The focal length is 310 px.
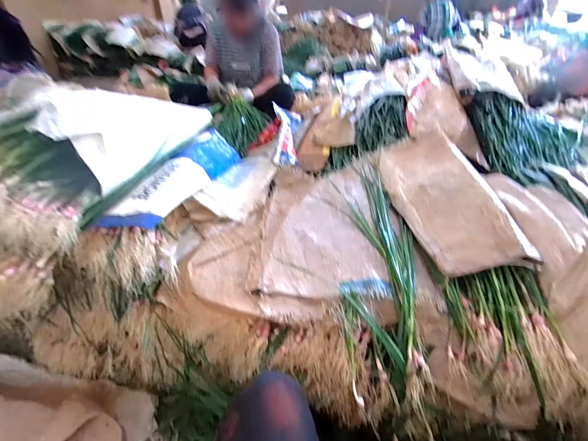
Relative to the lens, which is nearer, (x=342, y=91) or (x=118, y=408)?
(x=118, y=408)

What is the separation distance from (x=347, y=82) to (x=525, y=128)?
1923 millimetres

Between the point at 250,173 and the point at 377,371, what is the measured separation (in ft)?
2.091

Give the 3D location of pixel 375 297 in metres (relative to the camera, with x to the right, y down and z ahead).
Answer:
(0.153, 0.144, 0.585)

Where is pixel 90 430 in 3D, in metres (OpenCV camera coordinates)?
(-0.443, 0.458, 0.681)

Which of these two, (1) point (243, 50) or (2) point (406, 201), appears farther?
(1) point (243, 50)

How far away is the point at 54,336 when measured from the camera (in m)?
0.810

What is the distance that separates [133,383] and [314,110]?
3.954ft

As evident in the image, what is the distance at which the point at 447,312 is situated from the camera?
59.9 cm

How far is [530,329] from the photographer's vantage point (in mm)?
523

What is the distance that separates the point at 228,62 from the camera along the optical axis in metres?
1.667

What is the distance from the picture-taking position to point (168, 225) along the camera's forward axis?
743 mm

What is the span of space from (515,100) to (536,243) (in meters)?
0.552

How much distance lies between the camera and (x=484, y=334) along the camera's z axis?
1.820 ft

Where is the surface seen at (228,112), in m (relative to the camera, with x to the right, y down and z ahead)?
(-0.308, -0.508, 1.469)

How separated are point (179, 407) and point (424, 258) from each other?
66.1cm

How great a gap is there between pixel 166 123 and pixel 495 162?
3.018 ft

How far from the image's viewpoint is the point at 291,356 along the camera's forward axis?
596mm

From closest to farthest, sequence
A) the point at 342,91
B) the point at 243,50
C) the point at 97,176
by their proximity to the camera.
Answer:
the point at 97,176
the point at 243,50
the point at 342,91

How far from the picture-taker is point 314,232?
76.4 cm

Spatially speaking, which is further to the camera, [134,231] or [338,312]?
[134,231]

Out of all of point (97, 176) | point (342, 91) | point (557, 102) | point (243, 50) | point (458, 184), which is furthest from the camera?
point (342, 91)

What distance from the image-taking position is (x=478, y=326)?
22.30 inches
